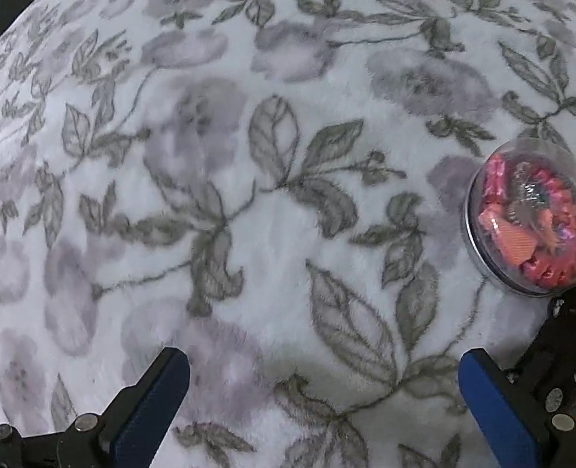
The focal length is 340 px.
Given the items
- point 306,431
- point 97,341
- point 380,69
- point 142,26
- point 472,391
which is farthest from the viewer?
point 142,26

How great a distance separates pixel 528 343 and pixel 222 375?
14.1cm

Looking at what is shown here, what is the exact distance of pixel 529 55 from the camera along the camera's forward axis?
0.163m

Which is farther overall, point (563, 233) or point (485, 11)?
point (485, 11)

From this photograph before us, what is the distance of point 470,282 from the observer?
13.2 cm

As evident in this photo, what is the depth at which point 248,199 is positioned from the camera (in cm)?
15.7

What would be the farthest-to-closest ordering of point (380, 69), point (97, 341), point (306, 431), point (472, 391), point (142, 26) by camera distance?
point (142, 26) > point (380, 69) > point (97, 341) > point (306, 431) > point (472, 391)

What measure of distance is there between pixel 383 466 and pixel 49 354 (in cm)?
18.7

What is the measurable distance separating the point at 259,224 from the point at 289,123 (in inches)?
2.15

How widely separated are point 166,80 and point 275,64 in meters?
0.068

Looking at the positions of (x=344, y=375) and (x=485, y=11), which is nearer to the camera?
(x=344, y=375)

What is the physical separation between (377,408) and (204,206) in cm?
12.1

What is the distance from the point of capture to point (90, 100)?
0.198m

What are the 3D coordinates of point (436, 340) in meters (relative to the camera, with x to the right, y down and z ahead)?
(0.062, 0.045, 0.128)

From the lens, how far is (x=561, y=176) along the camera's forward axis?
0.386ft

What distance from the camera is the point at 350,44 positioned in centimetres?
17.8

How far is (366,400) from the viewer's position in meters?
0.126

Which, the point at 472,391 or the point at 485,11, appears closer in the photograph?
the point at 472,391

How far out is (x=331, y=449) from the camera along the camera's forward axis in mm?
121

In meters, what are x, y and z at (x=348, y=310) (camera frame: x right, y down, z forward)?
(0.025, 0.032, 0.138)

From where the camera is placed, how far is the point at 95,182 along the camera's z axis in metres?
0.176

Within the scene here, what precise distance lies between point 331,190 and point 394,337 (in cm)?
7.1

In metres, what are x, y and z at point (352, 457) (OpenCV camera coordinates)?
(0.026, 0.095, 0.119)
